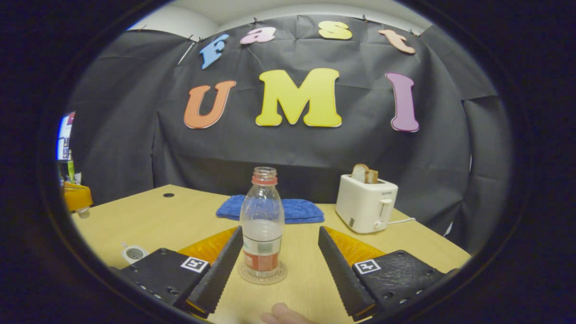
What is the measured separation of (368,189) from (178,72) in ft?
4.586

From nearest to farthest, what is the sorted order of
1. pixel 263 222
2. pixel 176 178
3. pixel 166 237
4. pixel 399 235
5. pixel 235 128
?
pixel 263 222 < pixel 166 237 < pixel 399 235 < pixel 235 128 < pixel 176 178

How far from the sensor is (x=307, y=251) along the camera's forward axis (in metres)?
0.296

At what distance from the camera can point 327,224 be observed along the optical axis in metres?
0.435

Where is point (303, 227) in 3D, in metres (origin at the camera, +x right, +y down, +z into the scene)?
(0.047, 0.224, 0.418)

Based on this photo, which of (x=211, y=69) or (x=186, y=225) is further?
(x=211, y=69)

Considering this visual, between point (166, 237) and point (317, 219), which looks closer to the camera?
point (166, 237)

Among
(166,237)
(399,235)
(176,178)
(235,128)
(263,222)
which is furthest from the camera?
(176,178)

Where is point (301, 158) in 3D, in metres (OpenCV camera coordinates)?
(0.052, -0.016, 0.573)

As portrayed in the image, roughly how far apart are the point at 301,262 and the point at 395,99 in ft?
2.232

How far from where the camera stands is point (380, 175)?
0.525 meters

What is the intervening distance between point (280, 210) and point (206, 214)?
0.390m

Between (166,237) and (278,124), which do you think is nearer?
(166,237)

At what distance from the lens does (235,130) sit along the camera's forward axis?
2.067 ft

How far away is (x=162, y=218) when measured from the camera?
339 millimetres

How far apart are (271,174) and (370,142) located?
472 millimetres

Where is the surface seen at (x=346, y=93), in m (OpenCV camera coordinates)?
(0.232, -0.309, 0.516)

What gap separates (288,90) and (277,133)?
217mm

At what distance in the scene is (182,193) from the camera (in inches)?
23.35

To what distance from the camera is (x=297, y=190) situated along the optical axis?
0.599 m

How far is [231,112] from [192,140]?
0.890ft

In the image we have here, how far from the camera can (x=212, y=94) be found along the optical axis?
677mm

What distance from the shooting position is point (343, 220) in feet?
1.490
